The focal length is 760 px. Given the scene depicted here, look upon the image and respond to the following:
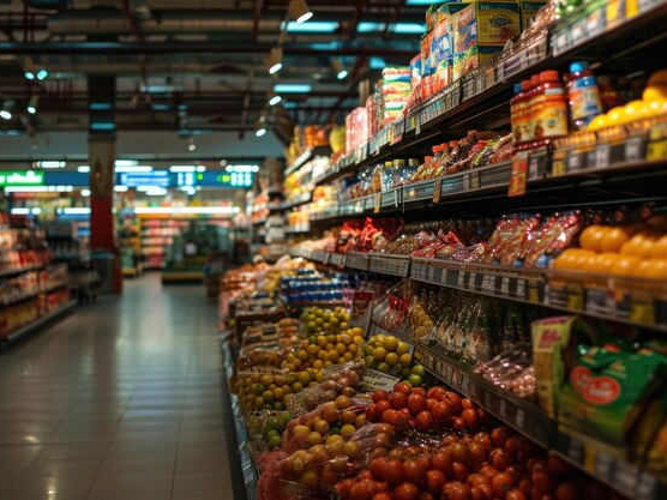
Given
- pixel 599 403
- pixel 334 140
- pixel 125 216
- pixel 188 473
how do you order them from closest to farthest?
pixel 599 403
pixel 188 473
pixel 334 140
pixel 125 216

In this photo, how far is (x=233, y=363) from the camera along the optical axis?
21.6ft

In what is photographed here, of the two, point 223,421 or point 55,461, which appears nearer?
point 55,461

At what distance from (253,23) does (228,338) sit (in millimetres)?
5476

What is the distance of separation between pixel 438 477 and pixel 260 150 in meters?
22.5

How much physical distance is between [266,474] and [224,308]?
722cm

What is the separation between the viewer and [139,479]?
14.8ft

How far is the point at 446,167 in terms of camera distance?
3.52m

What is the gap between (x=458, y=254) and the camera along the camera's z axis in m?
3.32

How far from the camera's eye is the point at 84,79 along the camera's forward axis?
1954cm

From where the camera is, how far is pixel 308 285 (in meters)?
6.94

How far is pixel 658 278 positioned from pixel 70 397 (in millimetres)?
6096

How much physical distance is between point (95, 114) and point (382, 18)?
8.77 meters

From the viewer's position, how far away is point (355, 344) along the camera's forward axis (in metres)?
4.62

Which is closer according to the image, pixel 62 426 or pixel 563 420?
pixel 563 420

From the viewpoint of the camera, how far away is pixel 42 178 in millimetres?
24356

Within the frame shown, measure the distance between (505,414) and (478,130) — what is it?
2.15 m

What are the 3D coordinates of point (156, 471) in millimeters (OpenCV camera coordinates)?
(-1082, 1357, 4663)

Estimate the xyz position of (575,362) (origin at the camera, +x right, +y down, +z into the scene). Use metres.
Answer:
(0.61, 0.29, 1.93)

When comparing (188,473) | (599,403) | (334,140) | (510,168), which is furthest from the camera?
(334,140)

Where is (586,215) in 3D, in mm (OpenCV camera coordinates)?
(789, -109, 2374)

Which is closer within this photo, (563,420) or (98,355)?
(563,420)

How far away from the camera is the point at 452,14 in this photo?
132 inches
